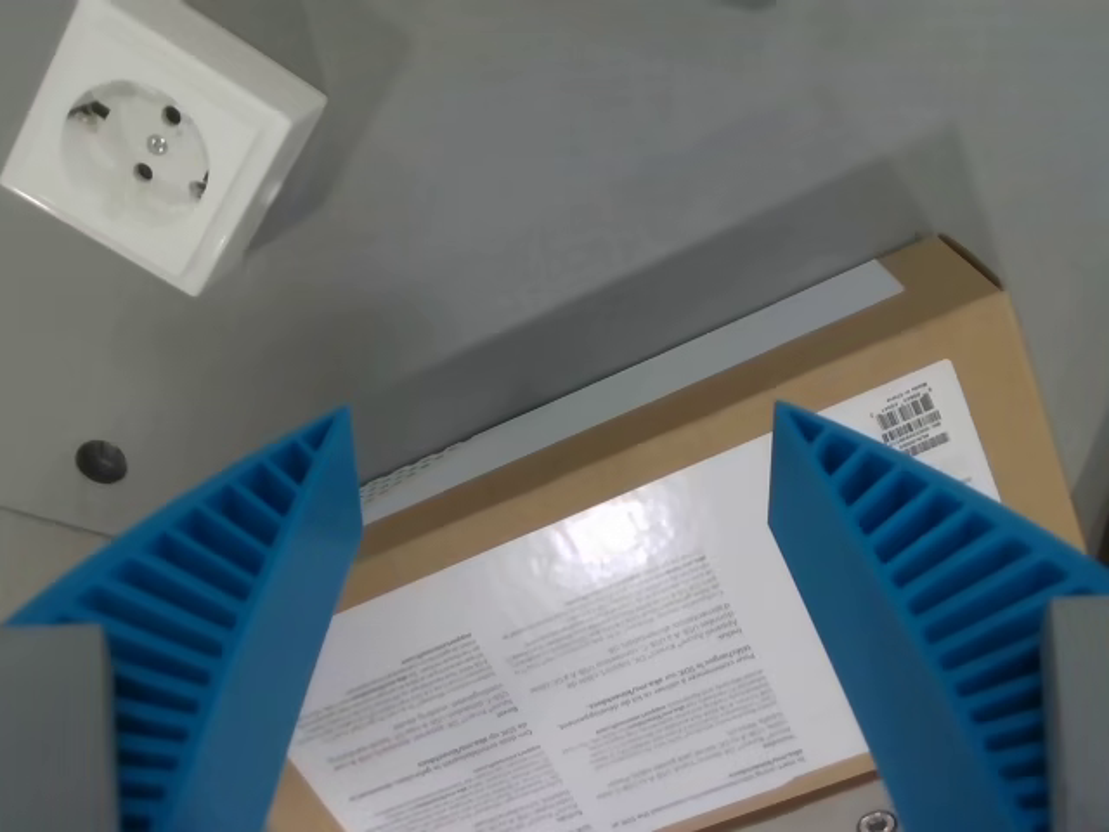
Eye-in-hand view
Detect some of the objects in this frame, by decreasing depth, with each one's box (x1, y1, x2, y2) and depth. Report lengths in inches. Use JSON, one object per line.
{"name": "white power socket", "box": [0, 0, 326, 295], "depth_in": 11.9}
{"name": "brown cardboard box", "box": [269, 239, 1083, 832], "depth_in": 11.8}

